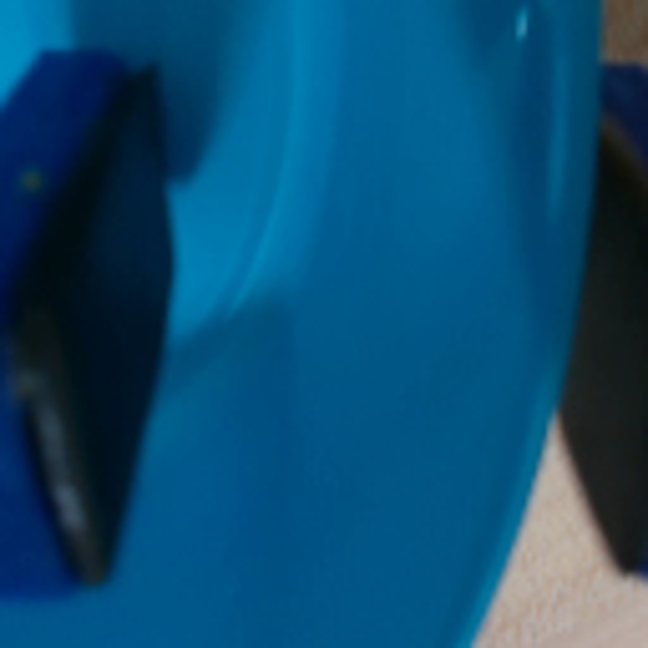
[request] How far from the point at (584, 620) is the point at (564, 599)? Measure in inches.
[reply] 0.2 inches
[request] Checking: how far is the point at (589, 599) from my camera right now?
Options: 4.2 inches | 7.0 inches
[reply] 4.2 inches
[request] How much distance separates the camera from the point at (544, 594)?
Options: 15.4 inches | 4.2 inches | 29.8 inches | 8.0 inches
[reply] 4.2 inches
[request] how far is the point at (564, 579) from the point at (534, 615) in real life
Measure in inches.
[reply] 0.3 inches
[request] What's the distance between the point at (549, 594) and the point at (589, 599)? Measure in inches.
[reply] 0.3 inches
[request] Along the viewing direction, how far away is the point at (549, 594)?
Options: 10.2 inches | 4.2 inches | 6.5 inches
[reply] 4.2 inches
